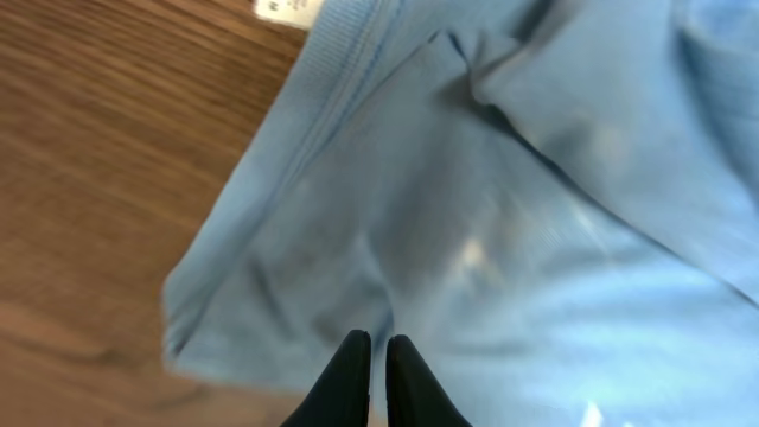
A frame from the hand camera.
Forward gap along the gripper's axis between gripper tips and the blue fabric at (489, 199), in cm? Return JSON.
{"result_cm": 4.4}

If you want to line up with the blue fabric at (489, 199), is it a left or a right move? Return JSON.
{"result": "right"}

